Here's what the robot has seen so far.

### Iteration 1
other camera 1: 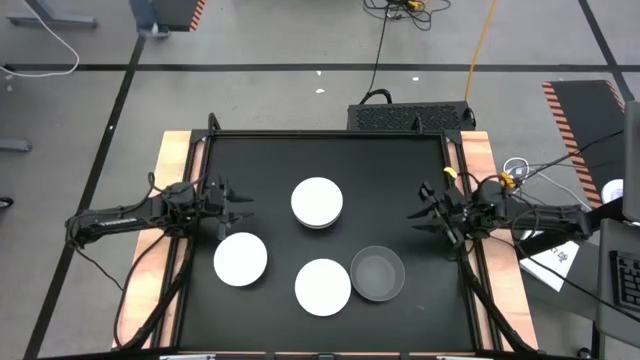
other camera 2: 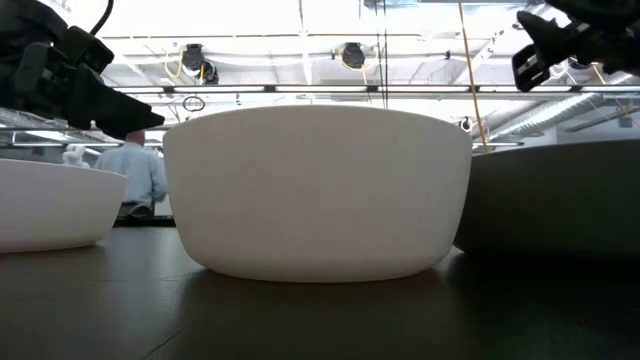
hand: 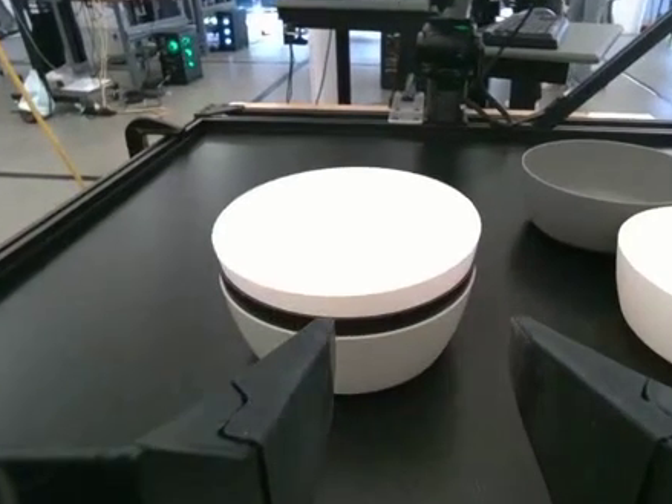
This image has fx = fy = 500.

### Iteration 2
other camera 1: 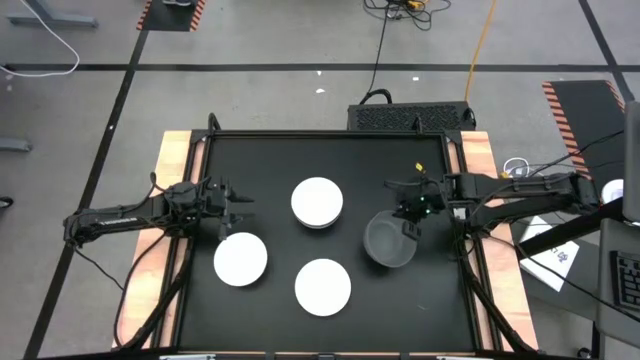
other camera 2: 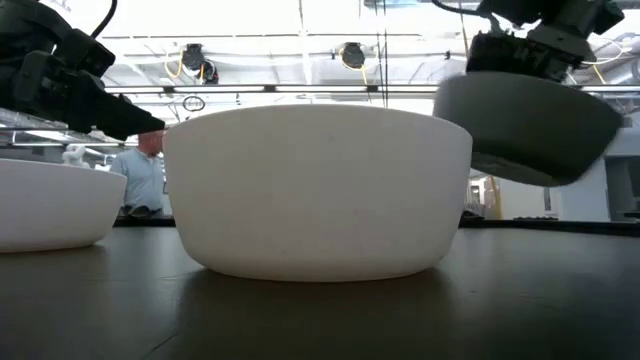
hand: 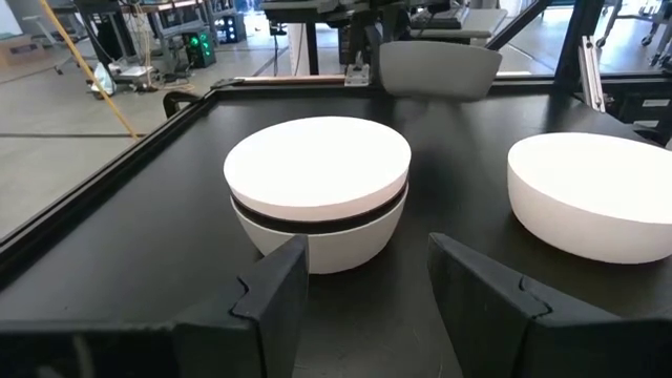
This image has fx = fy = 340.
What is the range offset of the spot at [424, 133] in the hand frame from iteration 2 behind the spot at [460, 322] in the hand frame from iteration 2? Close to 45.3 centimeters.
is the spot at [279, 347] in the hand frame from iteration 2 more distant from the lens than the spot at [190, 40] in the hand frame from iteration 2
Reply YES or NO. NO
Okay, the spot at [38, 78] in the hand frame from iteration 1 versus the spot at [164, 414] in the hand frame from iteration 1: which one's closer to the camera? The spot at [164, 414] in the hand frame from iteration 1 is closest.
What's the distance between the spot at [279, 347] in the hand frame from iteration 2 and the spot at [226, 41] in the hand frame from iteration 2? Around 668.0 centimeters, point to point.
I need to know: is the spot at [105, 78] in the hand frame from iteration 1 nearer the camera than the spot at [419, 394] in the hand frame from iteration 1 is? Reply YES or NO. NO
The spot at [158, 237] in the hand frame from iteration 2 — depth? 35.0 centimeters.
